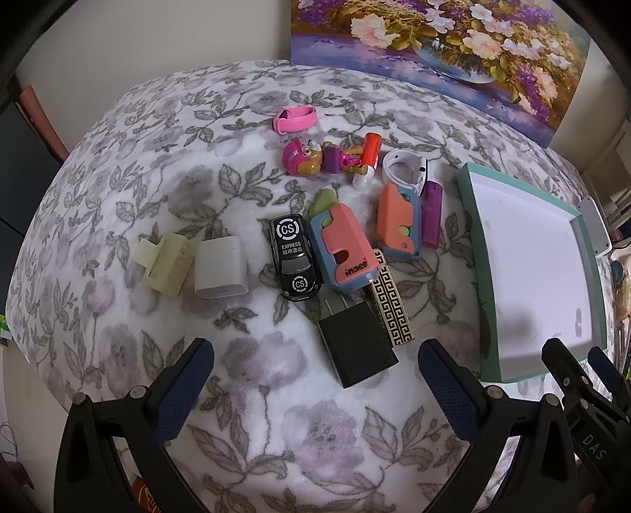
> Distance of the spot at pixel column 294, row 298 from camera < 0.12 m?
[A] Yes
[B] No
B
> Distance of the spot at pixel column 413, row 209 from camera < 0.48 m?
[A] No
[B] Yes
B
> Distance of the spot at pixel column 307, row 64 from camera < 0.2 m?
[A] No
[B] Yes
A
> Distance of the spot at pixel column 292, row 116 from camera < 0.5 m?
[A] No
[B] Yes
B
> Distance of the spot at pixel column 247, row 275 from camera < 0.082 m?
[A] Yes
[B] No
B
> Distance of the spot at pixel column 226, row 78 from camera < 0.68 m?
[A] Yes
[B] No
A
